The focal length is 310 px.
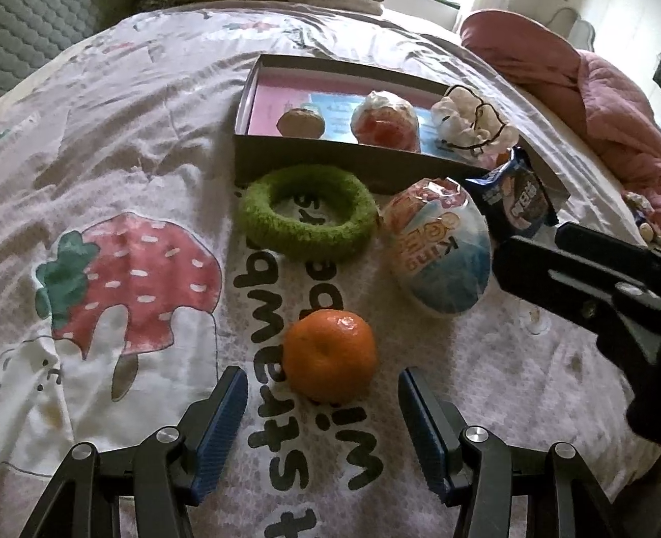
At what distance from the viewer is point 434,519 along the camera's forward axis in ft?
0.323

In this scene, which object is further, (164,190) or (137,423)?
(164,190)

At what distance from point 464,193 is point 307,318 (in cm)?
9.7

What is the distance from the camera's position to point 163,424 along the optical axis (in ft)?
0.339

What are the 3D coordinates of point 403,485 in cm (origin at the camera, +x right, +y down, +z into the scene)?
(3.2, 9.1, 10.8)

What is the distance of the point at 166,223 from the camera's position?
158 mm

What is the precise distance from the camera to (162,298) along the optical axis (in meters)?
0.131

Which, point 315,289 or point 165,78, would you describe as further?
point 165,78

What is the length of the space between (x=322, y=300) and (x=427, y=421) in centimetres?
8.5

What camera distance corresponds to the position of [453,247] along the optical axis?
128 millimetres

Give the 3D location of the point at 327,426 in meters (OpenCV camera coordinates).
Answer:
(-0.001, 0.066, 0.121)

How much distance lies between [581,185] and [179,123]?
0.516 metres

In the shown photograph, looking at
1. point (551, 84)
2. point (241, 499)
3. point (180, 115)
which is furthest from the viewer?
point (551, 84)

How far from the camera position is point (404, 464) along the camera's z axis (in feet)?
0.372

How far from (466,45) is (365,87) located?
72.0 cm

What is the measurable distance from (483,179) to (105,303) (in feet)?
0.791

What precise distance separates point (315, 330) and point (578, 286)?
0.095m

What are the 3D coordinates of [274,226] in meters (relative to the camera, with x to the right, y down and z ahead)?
(-0.026, -0.020, 0.146)

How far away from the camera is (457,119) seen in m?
0.261

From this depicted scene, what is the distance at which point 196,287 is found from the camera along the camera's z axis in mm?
140

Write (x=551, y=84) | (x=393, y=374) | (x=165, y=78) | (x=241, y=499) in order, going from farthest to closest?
(x=551, y=84)
(x=165, y=78)
(x=393, y=374)
(x=241, y=499)

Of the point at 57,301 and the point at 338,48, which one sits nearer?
the point at 57,301

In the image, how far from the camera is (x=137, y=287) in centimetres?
13.1
